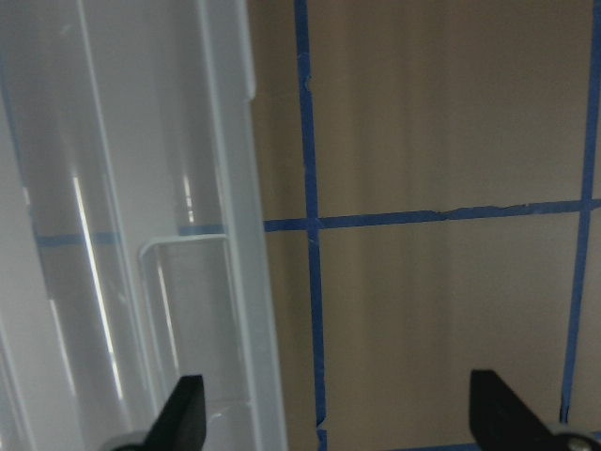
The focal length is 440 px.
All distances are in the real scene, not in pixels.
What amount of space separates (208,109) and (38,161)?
0.471 ft

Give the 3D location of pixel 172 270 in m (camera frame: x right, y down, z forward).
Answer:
(-0.112, 0.038, 0.377)

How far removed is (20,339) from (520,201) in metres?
0.454

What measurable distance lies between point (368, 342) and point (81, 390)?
0.268 metres

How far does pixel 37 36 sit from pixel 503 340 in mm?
467

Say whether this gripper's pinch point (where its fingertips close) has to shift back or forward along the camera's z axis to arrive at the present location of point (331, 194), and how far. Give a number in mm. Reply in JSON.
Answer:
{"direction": "forward", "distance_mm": 206}

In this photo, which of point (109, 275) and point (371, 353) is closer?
point (109, 275)

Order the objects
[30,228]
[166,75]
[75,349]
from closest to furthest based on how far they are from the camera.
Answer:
1. [166,75]
2. [30,228]
3. [75,349]

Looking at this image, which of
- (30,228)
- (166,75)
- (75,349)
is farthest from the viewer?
(75,349)

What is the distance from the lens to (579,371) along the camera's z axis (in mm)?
414

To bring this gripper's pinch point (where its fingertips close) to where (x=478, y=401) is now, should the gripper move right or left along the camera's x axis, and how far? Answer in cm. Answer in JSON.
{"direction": "right", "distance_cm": 4.4}

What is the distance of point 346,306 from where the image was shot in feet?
1.280

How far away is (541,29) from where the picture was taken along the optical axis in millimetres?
339

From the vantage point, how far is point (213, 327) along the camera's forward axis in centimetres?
39.1

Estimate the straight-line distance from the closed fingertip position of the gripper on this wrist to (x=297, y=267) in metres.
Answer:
0.222

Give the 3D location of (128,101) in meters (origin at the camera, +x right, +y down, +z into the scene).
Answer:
(-0.137, -0.097, 0.343)

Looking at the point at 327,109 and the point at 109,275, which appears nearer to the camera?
the point at 327,109

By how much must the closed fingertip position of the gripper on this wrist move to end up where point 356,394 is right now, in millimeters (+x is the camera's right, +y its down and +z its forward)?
(39, 101, 252)

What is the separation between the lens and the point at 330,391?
1.346ft

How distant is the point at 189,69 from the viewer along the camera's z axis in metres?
0.339

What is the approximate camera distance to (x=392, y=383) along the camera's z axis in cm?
41.1

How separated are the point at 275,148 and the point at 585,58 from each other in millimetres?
257

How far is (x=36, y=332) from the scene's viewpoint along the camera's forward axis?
0.386 meters

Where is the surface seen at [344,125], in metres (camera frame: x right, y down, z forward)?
(0.034, -0.081, 0.353)

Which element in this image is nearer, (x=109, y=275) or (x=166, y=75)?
(x=166, y=75)

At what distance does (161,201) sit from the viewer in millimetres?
363

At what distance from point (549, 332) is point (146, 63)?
1.376 ft
